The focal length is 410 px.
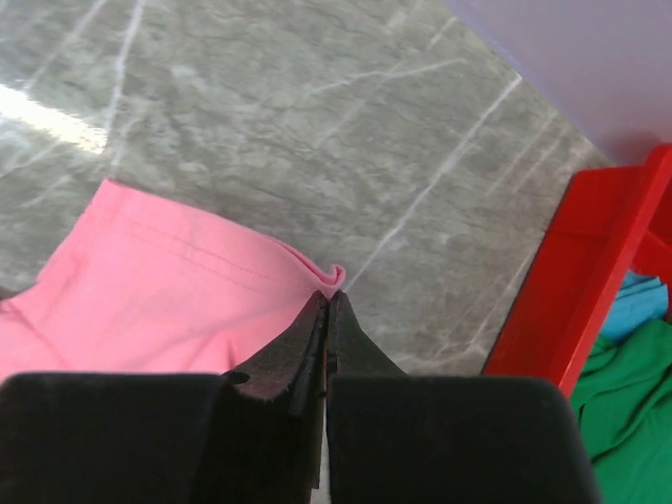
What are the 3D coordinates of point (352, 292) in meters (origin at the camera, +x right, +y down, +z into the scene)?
(0.005, 0.028, 0.276)

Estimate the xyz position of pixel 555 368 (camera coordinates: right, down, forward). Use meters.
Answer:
(0.136, 0.076, 0.264)

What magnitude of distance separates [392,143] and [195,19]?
0.13 meters

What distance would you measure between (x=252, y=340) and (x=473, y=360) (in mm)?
182

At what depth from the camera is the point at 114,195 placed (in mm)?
211

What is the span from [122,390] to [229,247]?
204 mm

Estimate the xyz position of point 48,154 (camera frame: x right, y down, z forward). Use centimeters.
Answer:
(-14.3, -4.6, 19.8)

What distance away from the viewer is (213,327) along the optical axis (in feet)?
0.77

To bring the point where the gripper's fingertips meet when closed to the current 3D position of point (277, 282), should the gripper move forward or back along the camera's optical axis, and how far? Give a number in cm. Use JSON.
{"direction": "forward", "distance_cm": 9.1}

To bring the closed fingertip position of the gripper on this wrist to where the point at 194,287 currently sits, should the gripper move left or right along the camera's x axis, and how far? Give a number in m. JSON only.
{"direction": "left", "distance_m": 0.077}

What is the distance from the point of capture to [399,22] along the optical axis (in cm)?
25.6

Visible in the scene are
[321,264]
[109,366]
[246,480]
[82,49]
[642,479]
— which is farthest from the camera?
[642,479]

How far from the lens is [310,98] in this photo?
0.24 meters

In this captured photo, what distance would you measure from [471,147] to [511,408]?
0.29 metres

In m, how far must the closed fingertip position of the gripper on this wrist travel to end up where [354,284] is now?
0.13

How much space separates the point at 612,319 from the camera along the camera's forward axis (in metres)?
0.33

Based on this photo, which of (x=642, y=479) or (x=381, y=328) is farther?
(x=642, y=479)

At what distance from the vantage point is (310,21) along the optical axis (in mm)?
235

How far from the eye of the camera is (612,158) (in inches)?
13.77

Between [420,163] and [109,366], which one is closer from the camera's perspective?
[109,366]

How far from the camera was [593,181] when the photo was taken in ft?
1.03

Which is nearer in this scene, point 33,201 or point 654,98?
point 33,201

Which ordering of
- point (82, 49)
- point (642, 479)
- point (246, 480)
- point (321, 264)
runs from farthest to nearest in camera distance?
point (642, 479) > point (321, 264) > point (82, 49) > point (246, 480)

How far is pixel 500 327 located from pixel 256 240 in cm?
21.3

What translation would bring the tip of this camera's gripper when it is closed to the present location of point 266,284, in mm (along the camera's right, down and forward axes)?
(-40, 1, 90)

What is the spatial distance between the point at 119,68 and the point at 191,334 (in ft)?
0.47

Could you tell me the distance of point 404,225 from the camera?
0.28 metres
